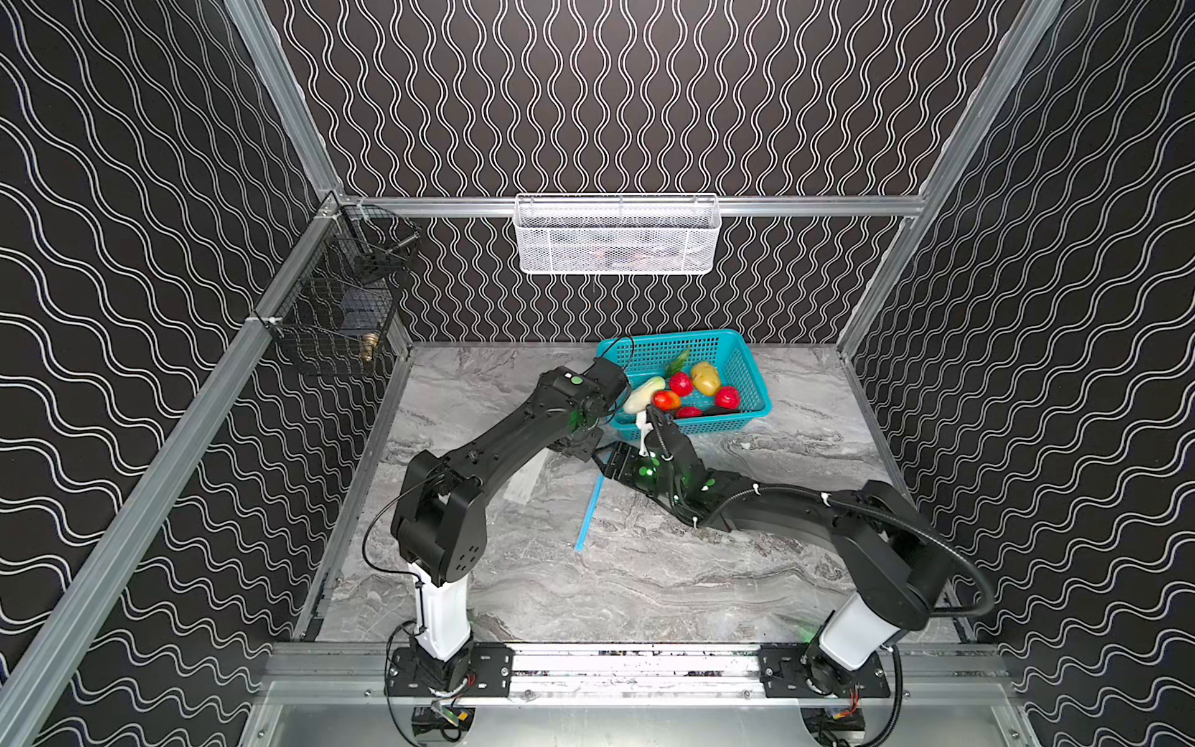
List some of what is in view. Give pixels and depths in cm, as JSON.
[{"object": "dark red apple toy", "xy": [681, 385], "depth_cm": 107.9}, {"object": "yellow potato toy", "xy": [704, 378], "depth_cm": 110.3}, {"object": "green leafy vegetable toy", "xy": [676, 366], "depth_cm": 111.6}]
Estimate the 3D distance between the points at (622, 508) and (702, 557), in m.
0.180
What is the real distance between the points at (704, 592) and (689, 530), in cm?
11.9
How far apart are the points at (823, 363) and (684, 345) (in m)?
0.378
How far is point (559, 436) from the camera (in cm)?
60.9
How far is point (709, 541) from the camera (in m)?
0.904
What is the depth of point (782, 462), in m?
1.011
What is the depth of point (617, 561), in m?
0.880
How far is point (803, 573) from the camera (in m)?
0.866
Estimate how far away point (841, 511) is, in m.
0.504
